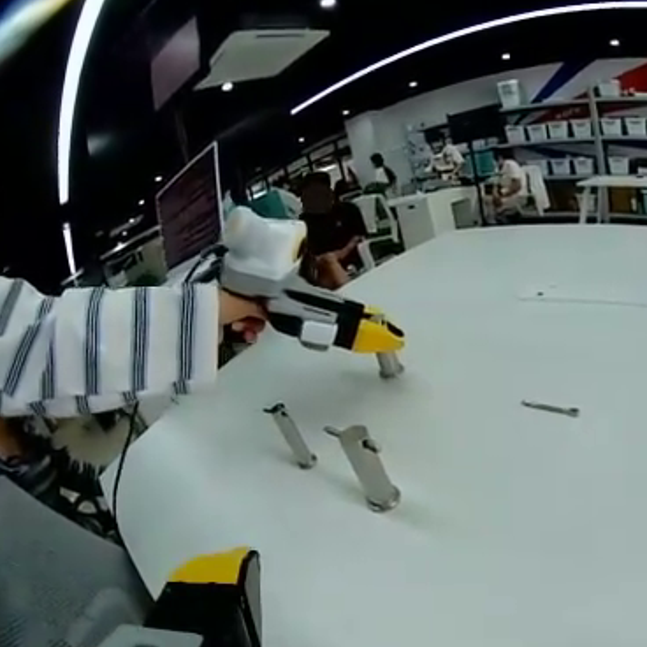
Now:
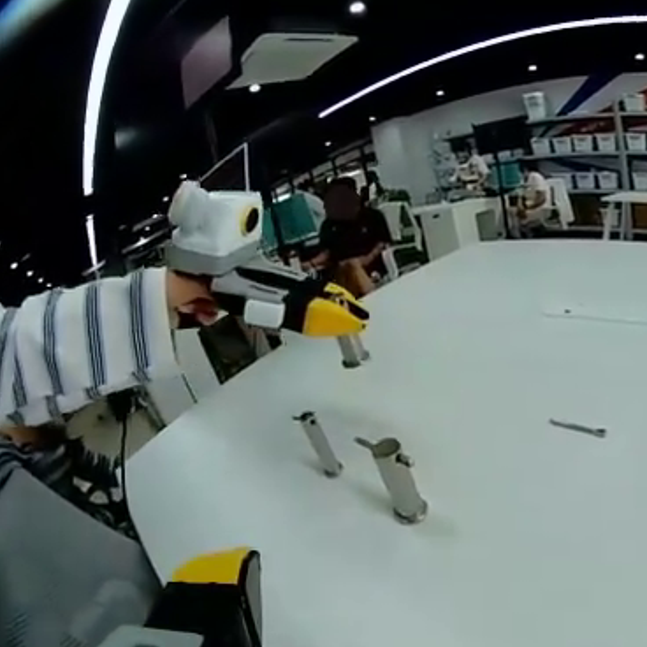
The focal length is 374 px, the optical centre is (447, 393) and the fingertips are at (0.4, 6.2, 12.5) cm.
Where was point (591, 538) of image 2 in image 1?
[570, 522]
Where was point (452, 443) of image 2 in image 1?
[425, 430]
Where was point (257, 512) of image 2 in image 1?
[238, 509]
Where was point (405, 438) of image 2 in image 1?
[374, 425]
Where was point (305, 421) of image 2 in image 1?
[276, 413]
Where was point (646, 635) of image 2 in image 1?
[635, 625]
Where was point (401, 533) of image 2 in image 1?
[379, 523]
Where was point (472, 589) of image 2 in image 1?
[450, 577]
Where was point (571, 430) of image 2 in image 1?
[542, 410]
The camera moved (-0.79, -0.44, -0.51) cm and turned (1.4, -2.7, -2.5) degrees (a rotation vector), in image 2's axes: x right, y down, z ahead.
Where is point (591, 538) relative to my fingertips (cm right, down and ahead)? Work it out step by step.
Match in image 1: (570, 522)
Lens distortion: too large to triangulate
Estimated depth ≈ 21.4 cm
Right of the camera ≈ 9.2 cm
Down from the camera ≈ 9.3 cm
From the fingertips = (right, down, depth) − fingertips = (9.2, 9.3, 21.4) − (0.4, 6.2, 12.5) = (8.8, 3.1, 8.9) cm
Between the fingers? no
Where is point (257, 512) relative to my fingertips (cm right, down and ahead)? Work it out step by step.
Match in image 1: (238, 509)
Lens distortion: too large to triangulate
Estimated depth ≈ 28.8 cm
Right of the camera ≈ -16.9 cm
Down from the camera ≈ 10.6 cm
From the fingertips = (right, down, depth) − fingertips = (-16.9, 10.6, 28.8) − (0.4, 6.2, 12.5) = (-17.3, 4.4, 16.3) cm
Between the fingers? no
